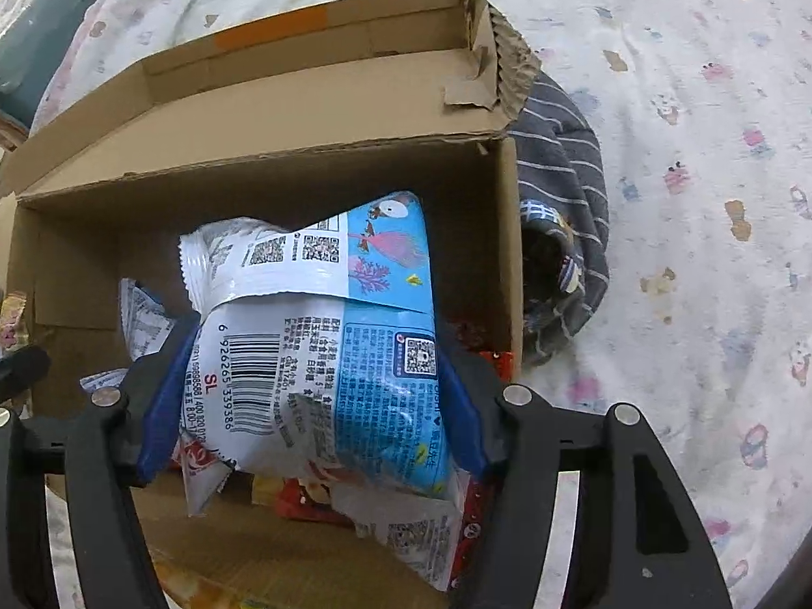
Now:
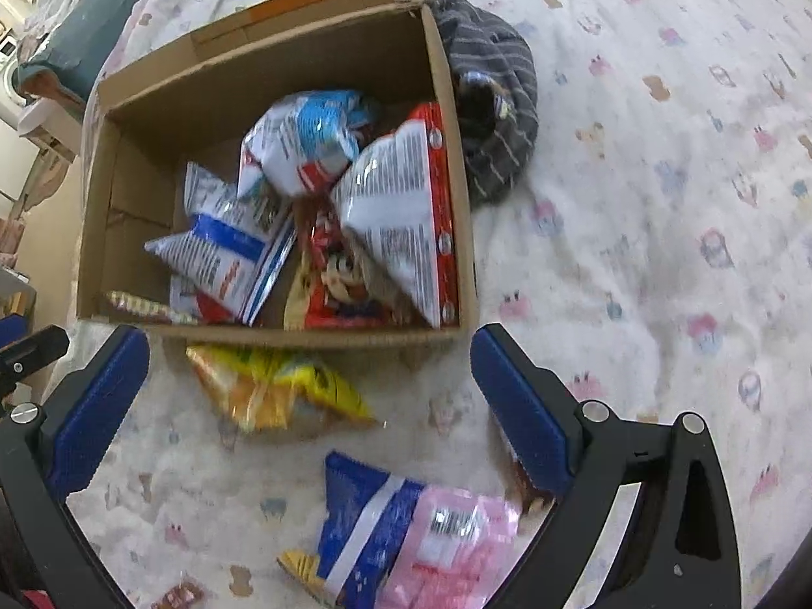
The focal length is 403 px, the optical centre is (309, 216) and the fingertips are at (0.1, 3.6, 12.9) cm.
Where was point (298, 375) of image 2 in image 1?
out of view
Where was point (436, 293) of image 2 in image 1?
[448, 569]
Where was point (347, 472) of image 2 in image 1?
out of view
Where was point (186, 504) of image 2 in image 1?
out of view
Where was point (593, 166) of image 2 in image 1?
[653, 332]
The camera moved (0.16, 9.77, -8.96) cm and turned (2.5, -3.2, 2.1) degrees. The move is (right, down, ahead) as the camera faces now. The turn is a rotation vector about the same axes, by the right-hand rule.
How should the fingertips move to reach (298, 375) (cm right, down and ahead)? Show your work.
Same point in image 1: out of view, so can't triangulate
Estimated depth ~ 18.6 cm
Right of the camera ~ -0.5 cm
Down from the camera ~ 7.8 cm
Offset = (right, down, depth) - fingertips = (-0.5, 7.8, 18.6) - (0.1, 3.6, 12.9) = (-0.6, 4.2, 5.7) cm
Between the fingers? no
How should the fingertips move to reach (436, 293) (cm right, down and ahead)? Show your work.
Same point in image 1: (448, 569)
Lens distortion: too large to triangulate
Estimated depth ~ 17.6 cm
Right of the camera ~ 5.8 cm
Down from the camera ~ 3.6 cm
Offset = (right, down, depth) - fingertips = (5.8, 3.6, 17.6) - (0.1, 3.6, 12.9) = (5.7, 0.0, 4.7) cm
Between the fingers? no
